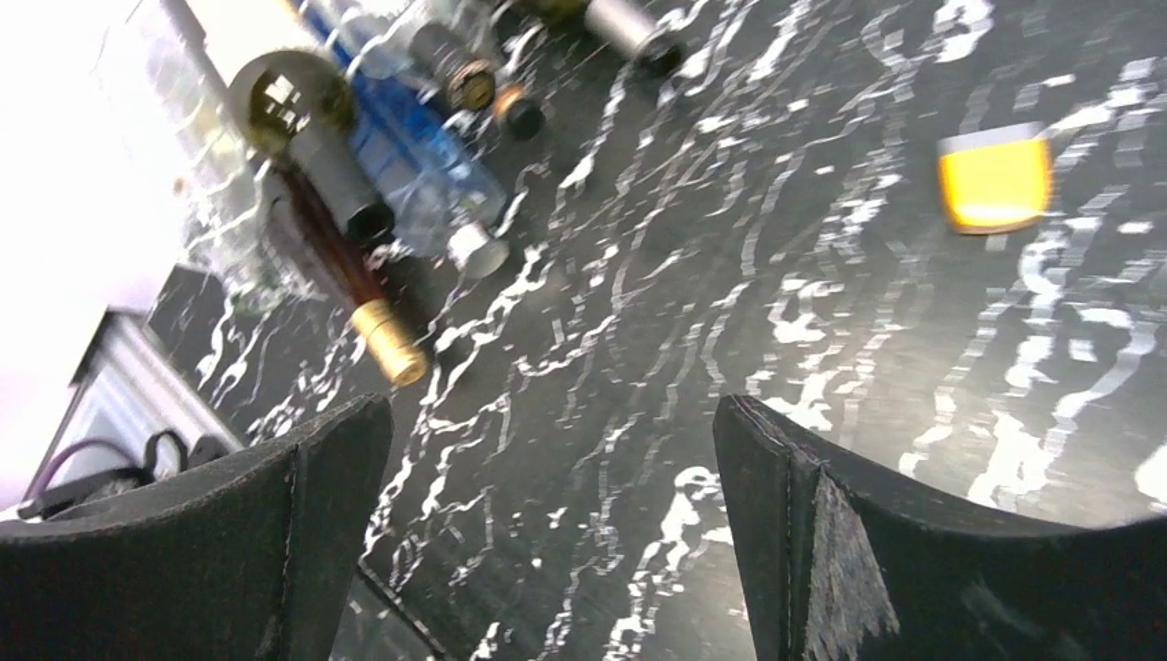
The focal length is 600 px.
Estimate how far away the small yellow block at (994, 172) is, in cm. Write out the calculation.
Real size ~ 5.4 cm
Opposite edges: (987, 131), (1006, 230)
Size in the image = sqrt((1006 - 987)**2 + (230 - 131)**2) = 101 px
Distance from the camera = focal length * real size / size in the image = 600 * 5.4 / 101 = 32.1 cm
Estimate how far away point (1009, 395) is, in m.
0.31
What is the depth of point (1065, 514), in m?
0.29
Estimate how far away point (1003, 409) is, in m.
0.31
